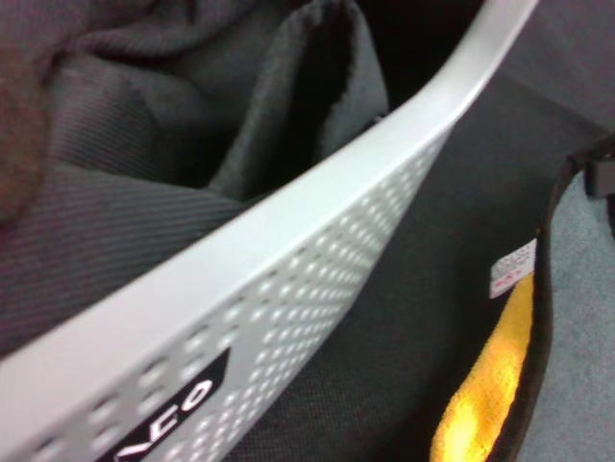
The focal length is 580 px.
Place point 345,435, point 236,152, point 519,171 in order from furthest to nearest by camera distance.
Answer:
point 519,171 > point 345,435 > point 236,152

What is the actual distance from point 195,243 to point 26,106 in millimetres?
34

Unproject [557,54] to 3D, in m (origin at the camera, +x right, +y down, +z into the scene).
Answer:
(0.232, -0.162, 0.536)

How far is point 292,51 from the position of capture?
0.417ft

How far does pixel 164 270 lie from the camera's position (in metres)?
0.086

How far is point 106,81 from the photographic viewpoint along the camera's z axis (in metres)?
0.126

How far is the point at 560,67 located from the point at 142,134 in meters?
0.483

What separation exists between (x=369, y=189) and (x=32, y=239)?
0.191 ft

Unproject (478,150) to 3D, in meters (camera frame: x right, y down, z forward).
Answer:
(0.123, -0.058, 0.409)

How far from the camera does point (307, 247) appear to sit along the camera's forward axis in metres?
0.130

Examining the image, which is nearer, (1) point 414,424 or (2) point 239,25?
(2) point 239,25

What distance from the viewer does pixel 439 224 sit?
351 mm

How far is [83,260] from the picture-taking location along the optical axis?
85 mm

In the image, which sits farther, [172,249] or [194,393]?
[194,393]

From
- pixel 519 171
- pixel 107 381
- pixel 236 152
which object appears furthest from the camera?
pixel 519 171

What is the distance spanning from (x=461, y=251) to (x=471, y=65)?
0.217 meters

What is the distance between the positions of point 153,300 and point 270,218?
2.5 cm

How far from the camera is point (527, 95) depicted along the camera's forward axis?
47.4 centimetres

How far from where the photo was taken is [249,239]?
0.094 m

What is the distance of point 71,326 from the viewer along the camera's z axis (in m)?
0.077

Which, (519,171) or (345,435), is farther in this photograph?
(519,171)

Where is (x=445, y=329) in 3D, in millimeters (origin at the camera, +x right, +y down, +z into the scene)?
(74, 49, 301)

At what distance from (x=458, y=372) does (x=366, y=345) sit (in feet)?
0.156
